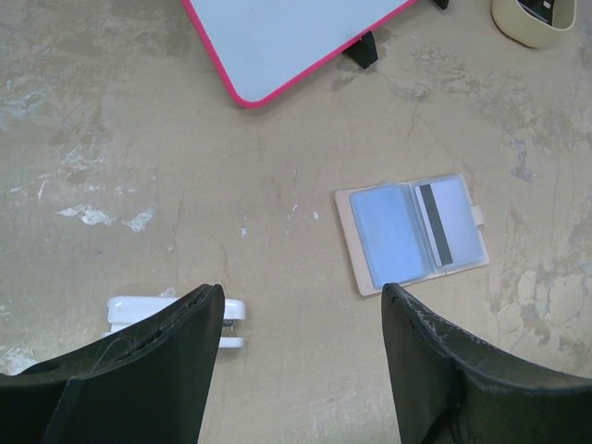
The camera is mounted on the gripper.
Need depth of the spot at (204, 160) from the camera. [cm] It's roughly 37.1 centimeters from the lens.
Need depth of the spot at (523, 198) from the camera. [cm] It's roughly 45.0 centimeters from the lens.
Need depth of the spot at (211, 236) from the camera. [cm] It's roughly 35.6 centimeters from the lens.
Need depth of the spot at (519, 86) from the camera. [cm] It's roughly 49.1 centimeters from the lens.
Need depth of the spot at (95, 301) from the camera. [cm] It's roughly 32.3 centimeters from the lens.
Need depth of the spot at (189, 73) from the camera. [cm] It's roughly 38.8 centimeters from the lens.
